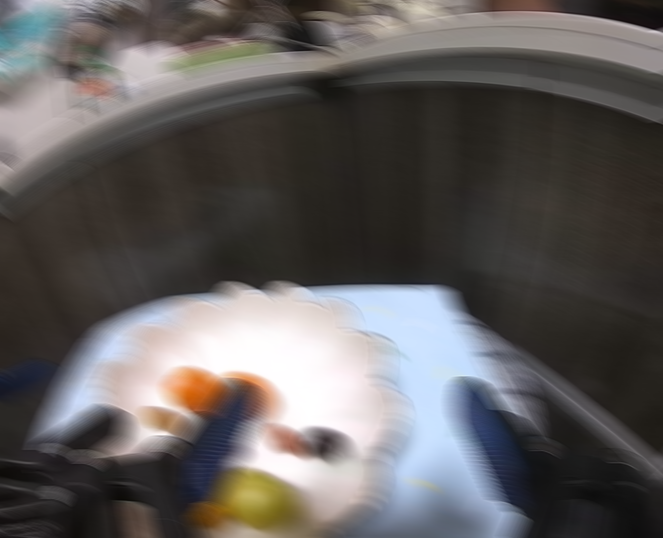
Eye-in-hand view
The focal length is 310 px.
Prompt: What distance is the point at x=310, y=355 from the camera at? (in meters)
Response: 0.291

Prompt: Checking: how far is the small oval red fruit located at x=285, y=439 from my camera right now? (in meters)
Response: 0.218

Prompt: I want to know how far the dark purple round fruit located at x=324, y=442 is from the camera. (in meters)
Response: 0.202

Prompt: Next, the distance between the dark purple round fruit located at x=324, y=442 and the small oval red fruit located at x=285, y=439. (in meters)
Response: 0.037

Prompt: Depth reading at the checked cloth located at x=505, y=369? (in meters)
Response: 0.261

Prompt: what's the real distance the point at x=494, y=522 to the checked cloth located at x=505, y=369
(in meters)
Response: 0.159

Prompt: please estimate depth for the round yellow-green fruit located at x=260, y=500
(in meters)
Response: 0.151

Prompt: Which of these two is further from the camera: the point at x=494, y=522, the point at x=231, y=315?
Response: point at x=231, y=315

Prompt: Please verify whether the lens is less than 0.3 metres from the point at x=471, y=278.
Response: no

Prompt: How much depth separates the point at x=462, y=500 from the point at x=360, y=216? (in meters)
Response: 0.415

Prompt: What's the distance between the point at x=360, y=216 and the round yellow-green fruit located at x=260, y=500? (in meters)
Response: 0.503

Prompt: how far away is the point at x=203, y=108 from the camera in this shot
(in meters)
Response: 0.408

